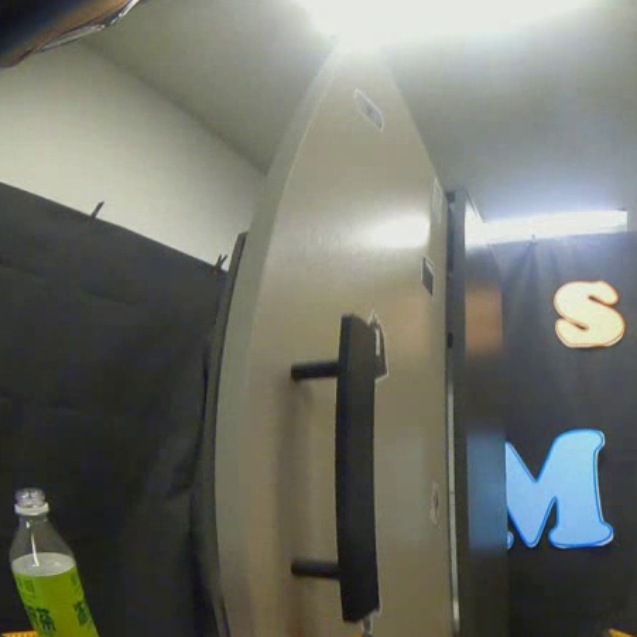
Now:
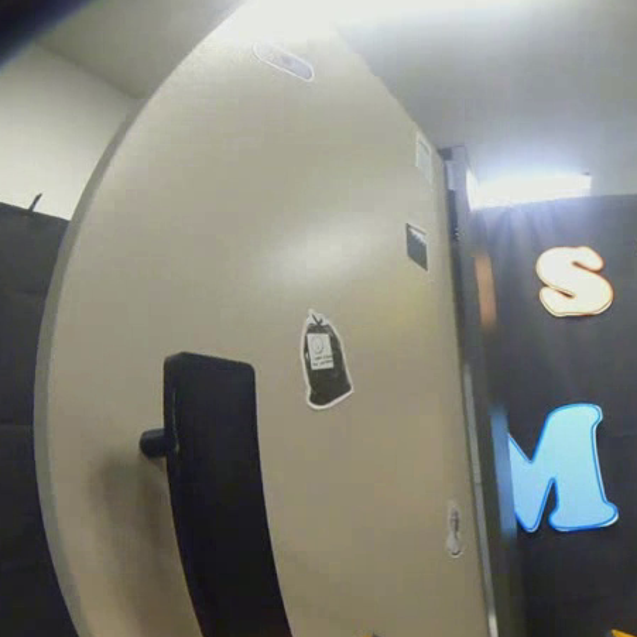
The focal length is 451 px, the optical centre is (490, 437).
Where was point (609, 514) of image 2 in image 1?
[605, 534]
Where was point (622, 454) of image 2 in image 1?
[622, 478]
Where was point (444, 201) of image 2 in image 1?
[445, 235]
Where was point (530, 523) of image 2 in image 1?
[530, 538]
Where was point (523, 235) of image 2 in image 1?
[544, 269]
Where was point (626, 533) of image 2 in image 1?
[621, 553]
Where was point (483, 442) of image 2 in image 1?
[459, 446]
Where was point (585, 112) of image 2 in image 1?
[618, 150]
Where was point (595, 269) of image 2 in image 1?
[609, 302]
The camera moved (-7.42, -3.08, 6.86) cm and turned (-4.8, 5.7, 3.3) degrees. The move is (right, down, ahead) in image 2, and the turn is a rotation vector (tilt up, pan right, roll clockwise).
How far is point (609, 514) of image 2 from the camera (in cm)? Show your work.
In image 1: (605, 534)
Lens distortion: too large to triangulate
Estimated depth ≈ 81.4 cm
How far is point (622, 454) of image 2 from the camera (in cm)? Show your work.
In image 1: (622, 478)
Lens distortion: too large to triangulate
Estimated depth ≈ 84.2 cm
